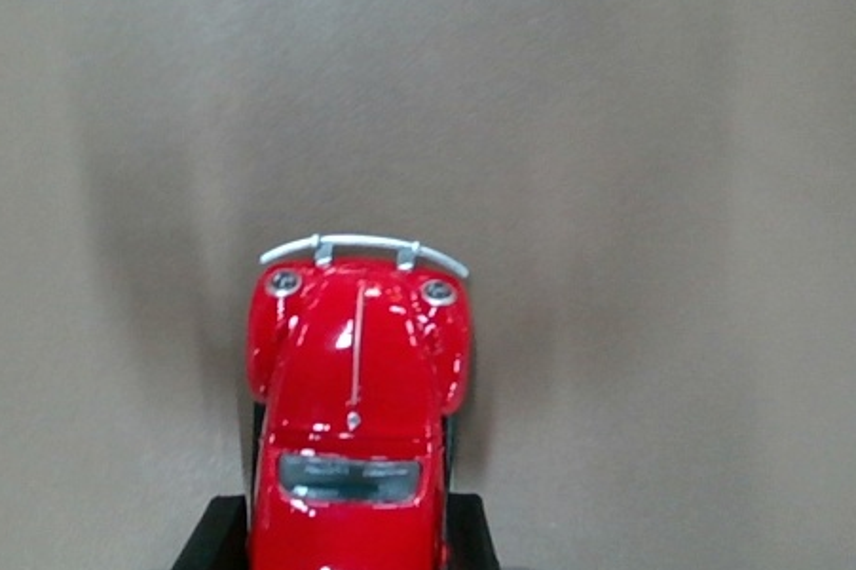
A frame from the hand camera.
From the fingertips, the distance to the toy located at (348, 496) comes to 3 cm.
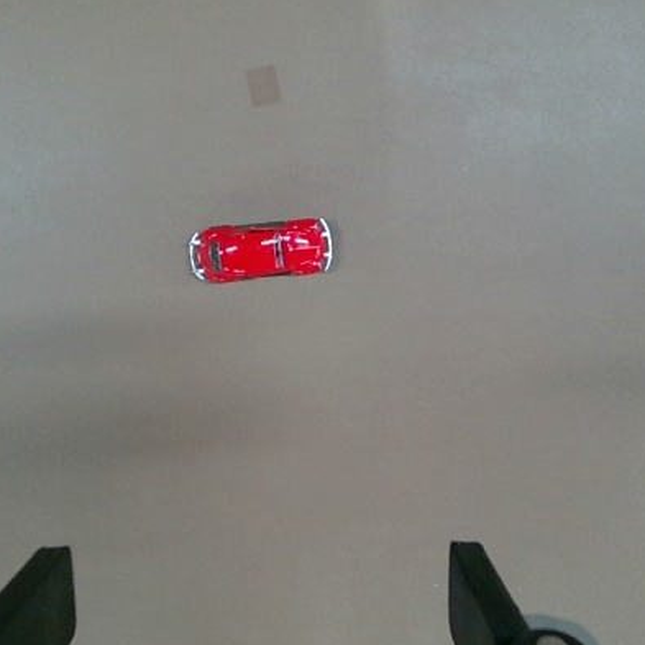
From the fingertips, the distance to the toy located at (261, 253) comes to 37 cm.
